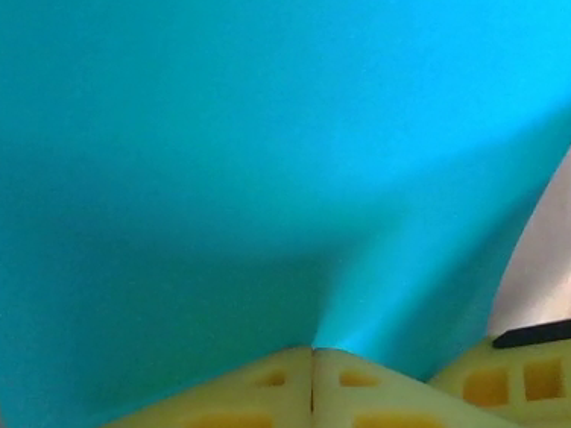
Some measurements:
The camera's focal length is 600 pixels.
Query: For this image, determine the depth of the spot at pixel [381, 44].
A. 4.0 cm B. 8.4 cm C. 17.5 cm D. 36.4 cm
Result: B
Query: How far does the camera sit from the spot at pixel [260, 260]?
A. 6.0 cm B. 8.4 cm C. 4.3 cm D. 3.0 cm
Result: B
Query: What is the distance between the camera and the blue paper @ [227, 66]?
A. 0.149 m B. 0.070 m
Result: B
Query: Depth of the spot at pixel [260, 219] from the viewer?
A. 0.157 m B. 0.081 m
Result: B
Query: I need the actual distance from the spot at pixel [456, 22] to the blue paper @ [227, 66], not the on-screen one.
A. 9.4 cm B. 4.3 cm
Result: B
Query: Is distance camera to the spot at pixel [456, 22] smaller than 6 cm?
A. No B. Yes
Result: A
